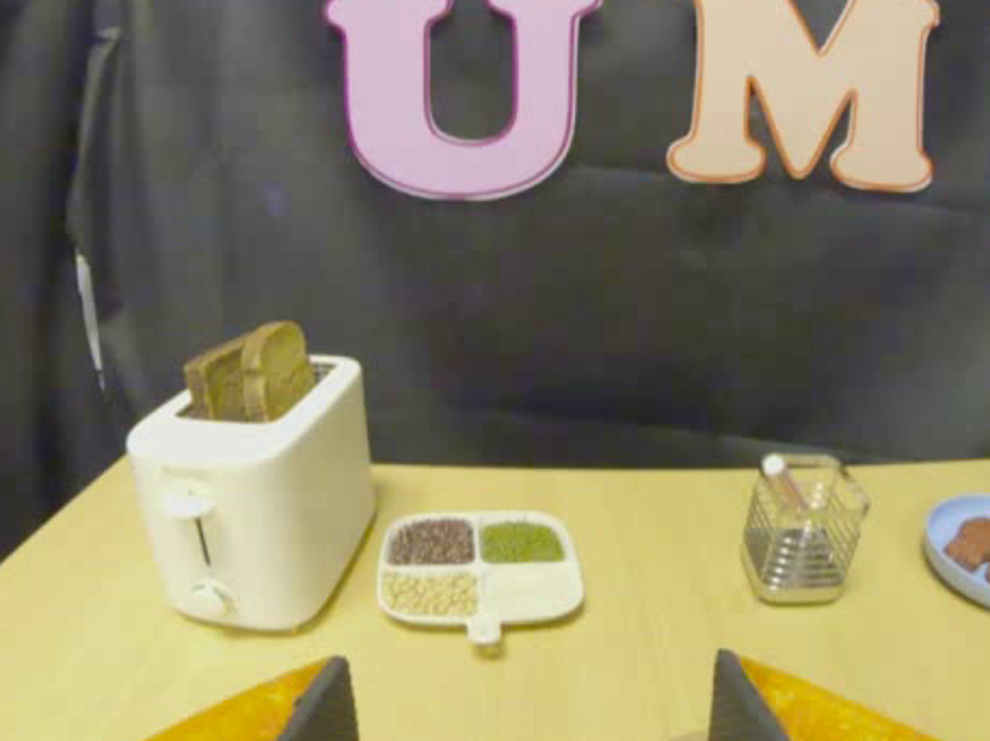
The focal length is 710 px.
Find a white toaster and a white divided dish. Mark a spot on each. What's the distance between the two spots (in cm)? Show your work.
White toaster: at (260, 497), depth ~ 41.0 cm
White divided dish: at (519, 590), depth ~ 51.8 cm
Offset across the image ~ 18.3 cm
Depth offset = 51.8 - 41.0 = 10.8 cm
Total distance = sqrt(offset across the image**2 + depth offset**2) = sqrt(18.3**2 + 10.8**2) = 21.2 cm
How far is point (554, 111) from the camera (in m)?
0.701
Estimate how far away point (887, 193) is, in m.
0.758
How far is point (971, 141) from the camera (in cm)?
74.2
